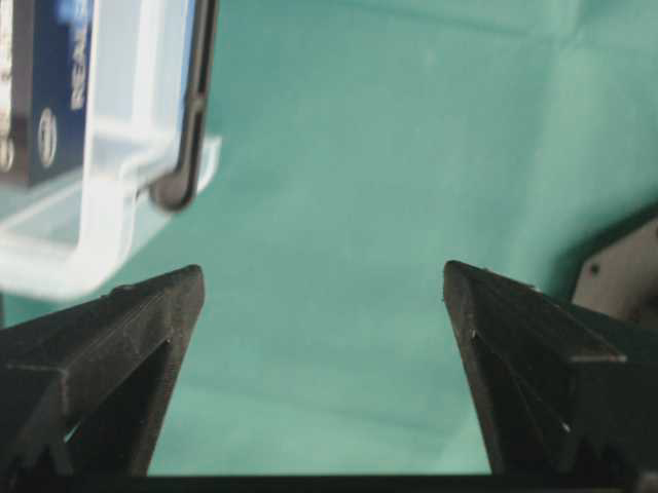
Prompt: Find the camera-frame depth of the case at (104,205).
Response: 22.4 centimeters or so.

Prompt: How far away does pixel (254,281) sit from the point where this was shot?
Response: I'd estimate 40.5 centimeters.

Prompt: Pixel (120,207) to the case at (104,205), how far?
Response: I get 0.5 centimeters.

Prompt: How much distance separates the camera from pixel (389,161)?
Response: Pixel (389,161) sits about 37.8 centimeters away.

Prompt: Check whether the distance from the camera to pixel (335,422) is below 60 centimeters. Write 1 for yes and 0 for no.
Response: 1

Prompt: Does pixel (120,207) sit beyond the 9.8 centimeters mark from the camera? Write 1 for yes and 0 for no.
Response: 1

